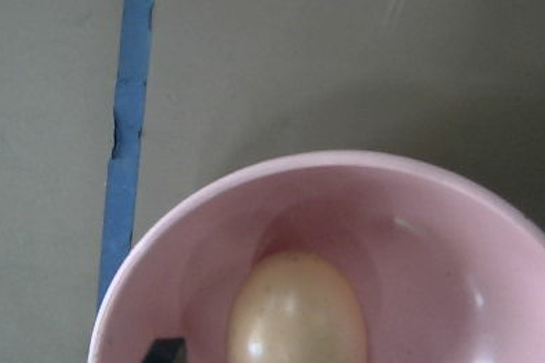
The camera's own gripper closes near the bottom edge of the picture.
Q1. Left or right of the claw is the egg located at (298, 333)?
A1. left

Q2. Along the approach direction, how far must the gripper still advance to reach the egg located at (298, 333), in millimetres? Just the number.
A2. 24

